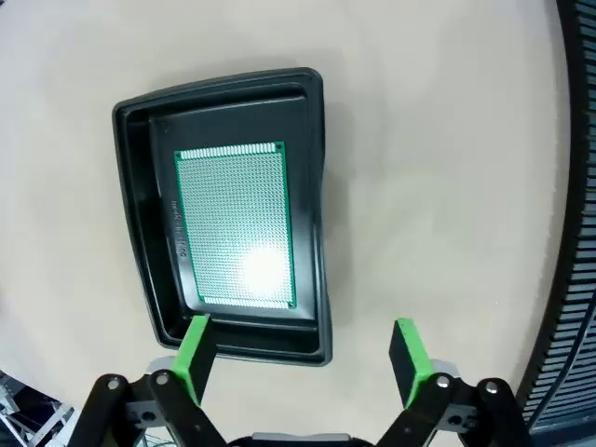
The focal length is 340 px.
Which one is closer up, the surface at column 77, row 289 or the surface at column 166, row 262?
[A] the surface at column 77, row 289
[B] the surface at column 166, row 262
[B] the surface at column 166, row 262
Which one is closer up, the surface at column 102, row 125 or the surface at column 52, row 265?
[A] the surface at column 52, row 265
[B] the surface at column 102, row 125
[B] the surface at column 102, row 125
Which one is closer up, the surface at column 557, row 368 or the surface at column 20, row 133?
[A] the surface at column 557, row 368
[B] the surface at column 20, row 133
[A] the surface at column 557, row 368
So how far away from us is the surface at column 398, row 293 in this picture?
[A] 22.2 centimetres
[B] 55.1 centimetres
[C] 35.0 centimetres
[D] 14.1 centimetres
[A] 22.2 centimetres
